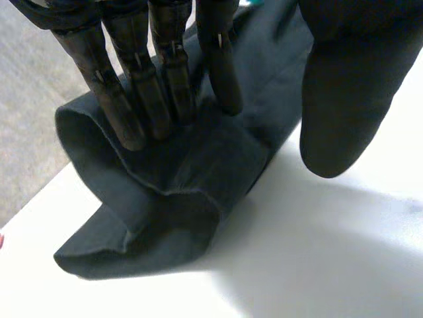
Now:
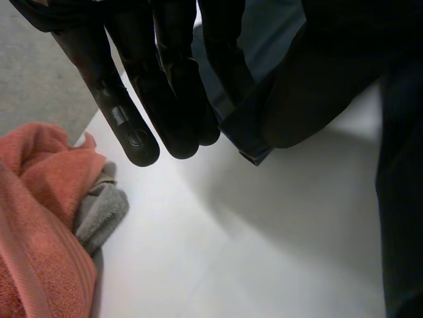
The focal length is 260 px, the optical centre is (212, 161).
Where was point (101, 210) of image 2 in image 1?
out of view
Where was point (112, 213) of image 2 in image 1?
out of view
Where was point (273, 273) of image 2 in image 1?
out of view
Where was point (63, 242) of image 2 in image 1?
out of view
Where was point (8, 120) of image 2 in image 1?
out of view
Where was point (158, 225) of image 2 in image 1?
out of view
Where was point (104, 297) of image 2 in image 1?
out of view
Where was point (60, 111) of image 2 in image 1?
out of view
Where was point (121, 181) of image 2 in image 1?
out of view
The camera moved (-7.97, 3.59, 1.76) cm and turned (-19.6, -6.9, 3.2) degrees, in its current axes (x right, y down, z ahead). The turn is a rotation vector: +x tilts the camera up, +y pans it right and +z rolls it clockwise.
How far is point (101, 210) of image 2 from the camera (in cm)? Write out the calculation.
Match in image 1: out of view, so can't triangulate
Depth ≈ 26.0 cm
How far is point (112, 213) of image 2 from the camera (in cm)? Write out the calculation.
Match in image 1: out of view, so can't triangulate
Depth ≈ 26.7 cm
